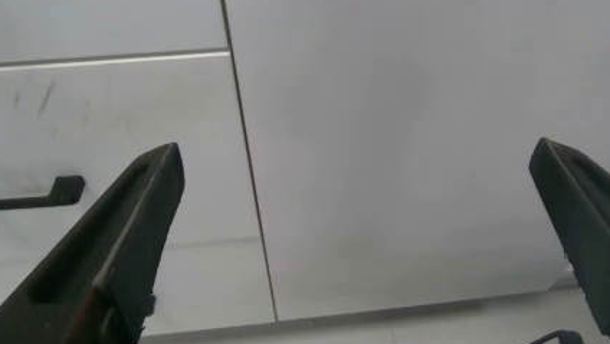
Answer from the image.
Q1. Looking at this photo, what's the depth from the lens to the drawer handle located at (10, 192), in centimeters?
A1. 38.4

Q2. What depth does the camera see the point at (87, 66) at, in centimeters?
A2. 30.3

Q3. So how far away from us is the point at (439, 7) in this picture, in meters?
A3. 0.296

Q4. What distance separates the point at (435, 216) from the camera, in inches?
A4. 19.0

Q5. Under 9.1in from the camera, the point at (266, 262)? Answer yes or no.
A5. No

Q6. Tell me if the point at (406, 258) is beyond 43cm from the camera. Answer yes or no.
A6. Yes

